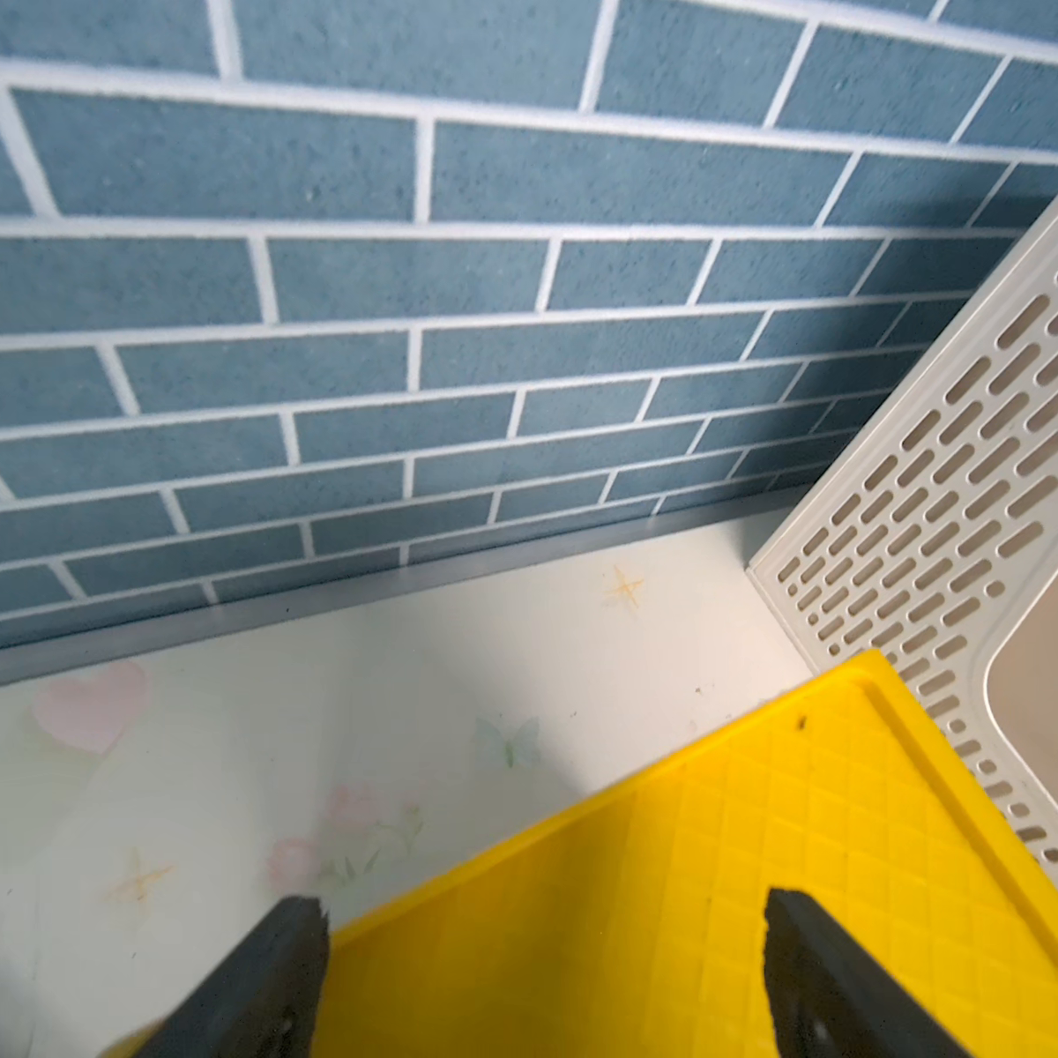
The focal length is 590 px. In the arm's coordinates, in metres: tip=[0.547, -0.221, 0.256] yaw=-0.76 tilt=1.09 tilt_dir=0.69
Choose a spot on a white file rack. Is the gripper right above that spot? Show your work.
White file rack: pixel (976, 515)
Spot straight below the gripper: (507, 925)
Offset right in the picture: about 0.261 m
Offset up in the picture: about 0.190 m
Picture right, in the arm's axes = (cos(yaw), sin(yaw)) = (cos(-0.76), sin(-0.76)) = (0.725, -0.689)
Picture up, in the arm's axes = (-sin(yaw), cos(yaw)) = (0.689, 0.725)
Move = offset right * picture right + offset up * picture up = 0.261 * (0.725, -0.689) + 0.190 * (0.689, 0.725) = (0.320, -0.042) m
Goal = tip + move = (0.547, -0.221) + (0.320, -0.042) = (0.867, -0.263) m
Distance to move = sqrt(0.320^2 + (-0.042)^2) = 0.323 m
Lined up (within 0.02 m)? 0.323 >= 0.02, so no
